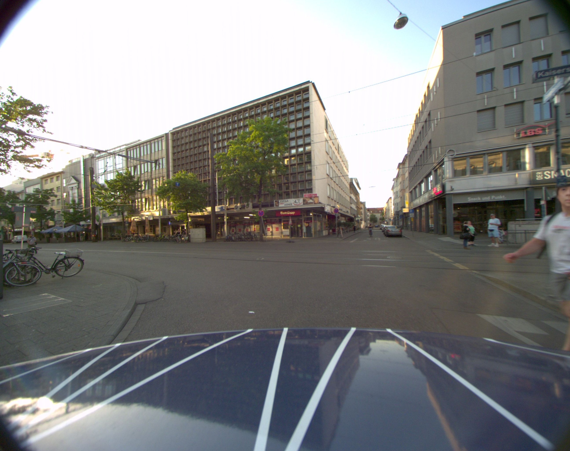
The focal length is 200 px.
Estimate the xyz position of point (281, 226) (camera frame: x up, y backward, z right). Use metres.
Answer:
(0.22, -25.40, -0.62)

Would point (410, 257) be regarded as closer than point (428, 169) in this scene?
Yes

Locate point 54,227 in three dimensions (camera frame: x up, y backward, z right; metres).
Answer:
(0.01, -40.26, -46.63)

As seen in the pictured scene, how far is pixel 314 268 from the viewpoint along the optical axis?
812 centimetres

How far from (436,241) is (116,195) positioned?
42470mm

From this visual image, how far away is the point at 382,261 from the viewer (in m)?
9.06

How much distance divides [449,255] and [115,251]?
83.1ft

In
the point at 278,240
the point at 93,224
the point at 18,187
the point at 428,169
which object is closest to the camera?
the point at 278,240

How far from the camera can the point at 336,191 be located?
1316 inches

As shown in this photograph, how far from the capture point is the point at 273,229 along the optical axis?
25.8 meters

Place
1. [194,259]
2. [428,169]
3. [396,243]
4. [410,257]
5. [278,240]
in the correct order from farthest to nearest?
1. [428,169]
2. [278,240]
3. [396,243]
4. [194,259]
5. [410,257]

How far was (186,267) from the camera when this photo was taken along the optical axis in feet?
30.8

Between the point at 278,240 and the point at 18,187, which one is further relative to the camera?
the point at 18,187

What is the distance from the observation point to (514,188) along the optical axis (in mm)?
15973

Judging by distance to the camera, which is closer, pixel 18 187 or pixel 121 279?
pixel 121 279

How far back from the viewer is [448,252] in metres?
10.7

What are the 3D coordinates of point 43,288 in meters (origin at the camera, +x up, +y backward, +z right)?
(-1.87, -6.15, -7.44)

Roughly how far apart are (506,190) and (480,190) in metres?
1.73

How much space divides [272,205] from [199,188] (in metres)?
9.01

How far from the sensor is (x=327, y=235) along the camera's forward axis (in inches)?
1180

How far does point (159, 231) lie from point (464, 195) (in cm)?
4096

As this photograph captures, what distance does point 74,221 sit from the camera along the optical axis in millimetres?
37432

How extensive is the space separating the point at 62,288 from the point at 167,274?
2.79 meters
